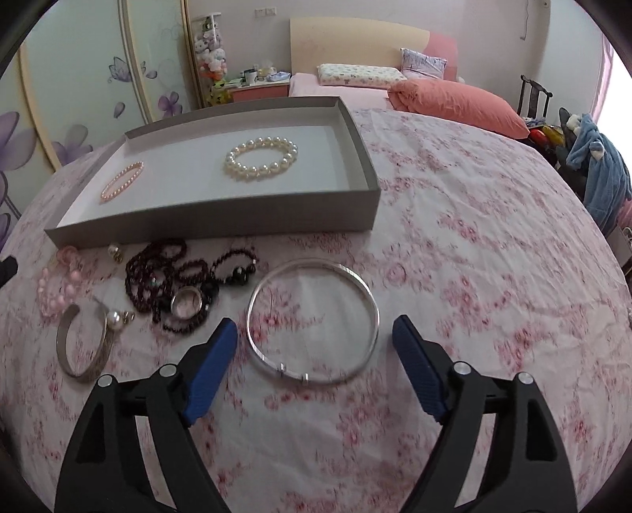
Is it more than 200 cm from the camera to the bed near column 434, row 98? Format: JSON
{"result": false}
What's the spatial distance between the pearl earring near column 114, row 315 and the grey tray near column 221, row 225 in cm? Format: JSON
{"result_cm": 9.3}
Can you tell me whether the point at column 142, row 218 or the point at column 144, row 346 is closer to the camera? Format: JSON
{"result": "point at column 144, row 346"}
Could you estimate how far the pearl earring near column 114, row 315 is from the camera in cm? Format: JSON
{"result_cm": 10.9}
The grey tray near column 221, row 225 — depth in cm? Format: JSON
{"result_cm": 14.5}
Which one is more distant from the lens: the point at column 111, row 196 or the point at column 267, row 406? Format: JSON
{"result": "point at column 111, row 196"}
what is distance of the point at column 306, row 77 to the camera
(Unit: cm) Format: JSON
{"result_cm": 148.5}
